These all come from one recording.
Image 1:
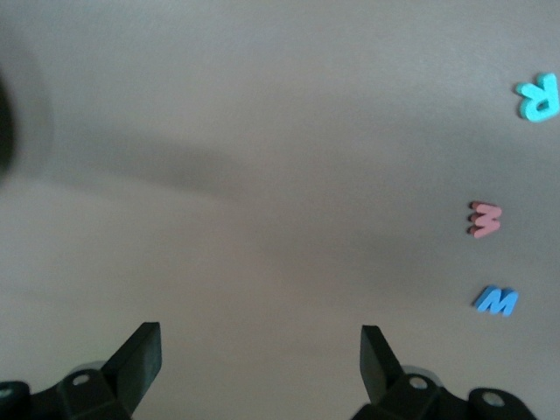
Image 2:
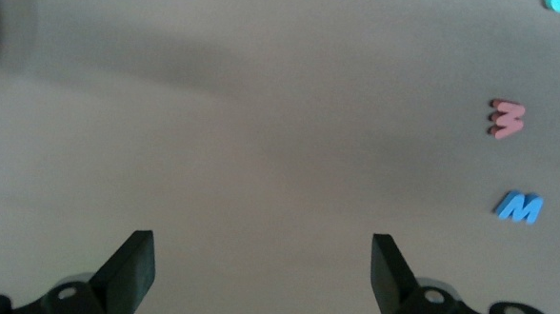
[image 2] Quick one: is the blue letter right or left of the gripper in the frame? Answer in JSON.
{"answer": "right"}
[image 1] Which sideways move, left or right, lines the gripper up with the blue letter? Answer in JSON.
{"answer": "right"}
